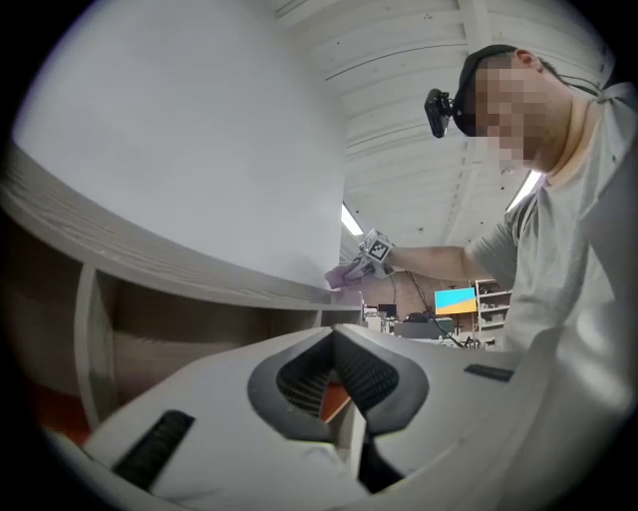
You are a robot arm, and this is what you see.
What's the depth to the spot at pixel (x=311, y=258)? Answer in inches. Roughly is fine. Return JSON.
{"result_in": 20}
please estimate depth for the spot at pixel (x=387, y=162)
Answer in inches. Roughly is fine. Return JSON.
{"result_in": 62}
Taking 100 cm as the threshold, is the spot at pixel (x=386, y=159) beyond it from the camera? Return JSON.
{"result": true}
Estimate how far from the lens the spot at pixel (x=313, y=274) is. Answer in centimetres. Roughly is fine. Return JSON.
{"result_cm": 52}
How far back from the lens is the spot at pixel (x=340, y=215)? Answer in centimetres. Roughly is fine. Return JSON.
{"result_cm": 76}
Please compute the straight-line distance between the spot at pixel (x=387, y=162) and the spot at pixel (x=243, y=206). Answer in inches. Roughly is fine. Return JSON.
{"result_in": 74}
